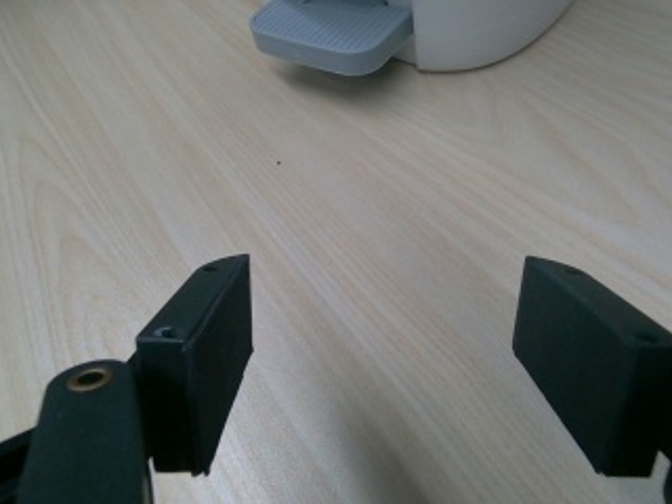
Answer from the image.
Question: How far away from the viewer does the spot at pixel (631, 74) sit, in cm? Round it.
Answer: Around 19 cm

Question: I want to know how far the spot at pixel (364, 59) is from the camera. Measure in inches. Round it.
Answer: Around 7 in

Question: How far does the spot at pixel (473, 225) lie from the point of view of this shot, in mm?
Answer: Around 164 mm

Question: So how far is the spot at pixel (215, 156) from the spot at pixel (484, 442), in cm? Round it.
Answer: Around 16 cm

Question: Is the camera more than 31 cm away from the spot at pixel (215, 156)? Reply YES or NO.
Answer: NO

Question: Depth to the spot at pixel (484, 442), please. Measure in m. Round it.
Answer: Around 0.13 m

